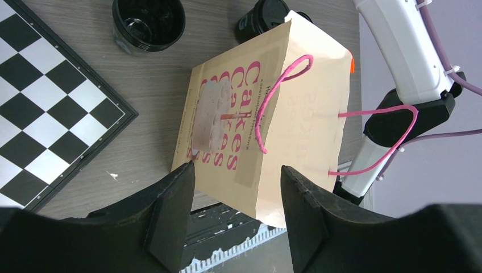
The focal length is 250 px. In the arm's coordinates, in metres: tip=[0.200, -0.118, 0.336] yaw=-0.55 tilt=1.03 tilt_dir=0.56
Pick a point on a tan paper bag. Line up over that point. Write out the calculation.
Tan paper bag: pixel (238, 172)
Spot straight below the gripper: (125, 149)
Gap right in the image ≈ 0.072 m
Gap up in the image ≈ -0.019 m
Image right, in the arm's axes = (cos(yaw), sin(yaw)) = (cos(-0.55), sin(-0.55)) = (0.853, -0.523)
Image up, in the arm's axes = (-sin(yaw), cos(yaw)) = (0.523, 0.853)
Move = gap right × image right + gap up × image up = 0.072 × (0.853, -0.523) + (-0.019) × (0.523, 0.853) = (0.051, -0.054) m
New position = tip + move = (0.200, -0.118) + (0.051, -0.054) = (0.251, -0.172) m
Length of the move = √(0.051² + (-0.054)²) = 0.074 m
Lined up to begin with (within 0.02 m)? 0.074 ≥ 0.02, so no
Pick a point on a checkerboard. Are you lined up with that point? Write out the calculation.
Checkerboard: pixel (66, 114)
Spot straight below the gripper: (125, 149)
Gap right in the image ≈ -0.083 m
Gap up in the image ≈ 0.053 m
Image right, in the arm's axes = (cos(yaw), sin(yaw)) = (cos(-0.55), sin(-0.55)) = (0.853, -0.523)
Image up, in the arm's axes = (-sin(yaw), cos(yaw)) = (0.523, 0.853)
Move = gap right × image right + gap up × image up = -0.083 × (0.853, -0.523) + 0.053 × (0.523, 0.853) = (-0.043, 0.089) m
New position = tip + move = (0.200, -0.118) + (-0.043, 0.089) = (0.157, -0.029) m
Length of the move = √((-0.043)² + 0.089²) = 0.099 m
Lined up (within 0.02 m)? 0.099 ≥ 0.02, so no
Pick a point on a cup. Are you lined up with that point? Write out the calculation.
Cup: pixel (149, 20)
Spot straight below the gripper: (125, 149)
Gap right in the image ≈ 0.026 m
Gap up in the image ≈ 0.206 m
Image right, in the arm's axes = (cos(yaw), sin(yaw)) = (cos(-0.55), sin(-0.55)) = (0.853, -0.523)
Image up, in the arm's axes = (-sin(yaw), cos(yaw)) = (0.523, 0.853)
Move = gap right × image right + gap up × image up = 0.026 × (0.853, -0.523) + 0.206 × (0.523, 0.853) = (0.130, 0.162) m
New position = tip + move = (0.200, -0.118) + (0.130, 0.162) = (0.330, 0.044) m
Length of the move = √(0.130² + 0.162²) = 0.208 m
Lined up (within 0.02 m)? 0.208 ≥ 0.02, so no
